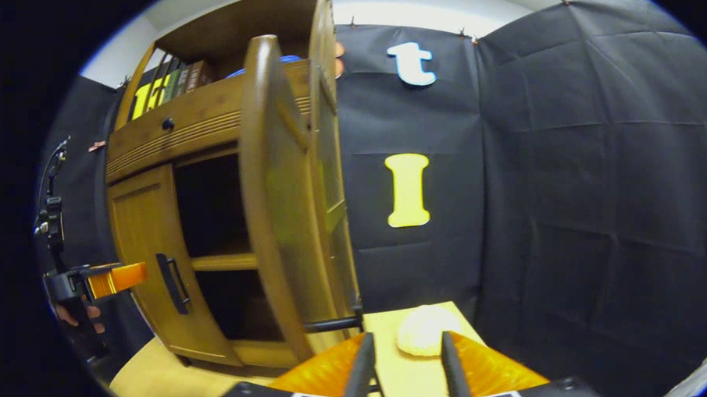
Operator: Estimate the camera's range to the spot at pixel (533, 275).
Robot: 692 millimeters.
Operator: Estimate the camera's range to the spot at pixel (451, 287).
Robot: 1008 millimeters.
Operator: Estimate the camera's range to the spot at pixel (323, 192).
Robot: 388 millimeters.
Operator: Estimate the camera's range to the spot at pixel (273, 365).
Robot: 418 millimeters.
